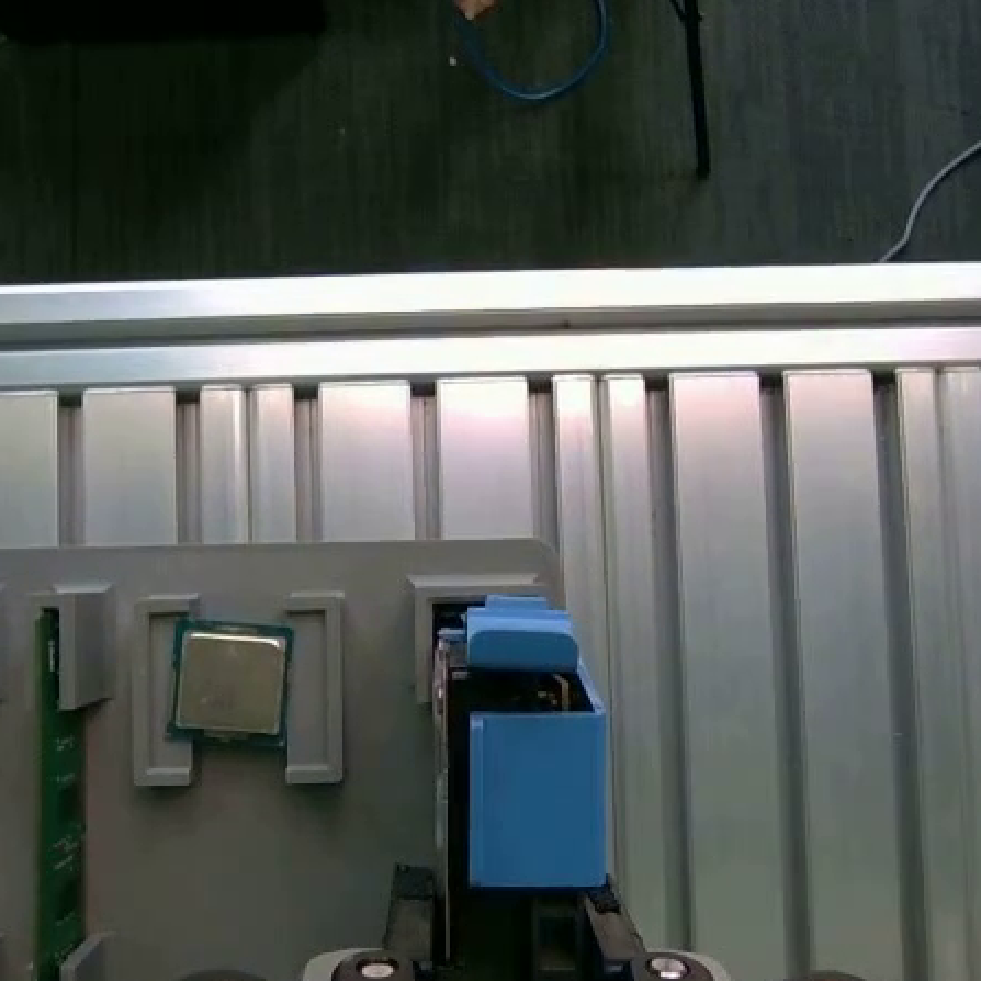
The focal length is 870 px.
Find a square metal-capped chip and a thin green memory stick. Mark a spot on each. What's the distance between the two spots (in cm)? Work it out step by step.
Square metal-capped chip: pixel (229, 681), depth: about 26.6 cm
Thin green memory stick: pixel (60, 806), depth: about 26.1 cm
Offset across the image: about 6.2 cm
Depth offset = 26.6 - 26.1 = 0.5 cm
Total distance = sqrt(offset across the image^2 + depth offset^2) = sqrt(6.2^2 + 0.5^2) = 6.2 cm
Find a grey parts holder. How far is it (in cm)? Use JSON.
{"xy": [341, 872], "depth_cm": 27.7}
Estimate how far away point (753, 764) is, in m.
0.290
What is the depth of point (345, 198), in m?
1.139
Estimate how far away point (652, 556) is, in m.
0.293
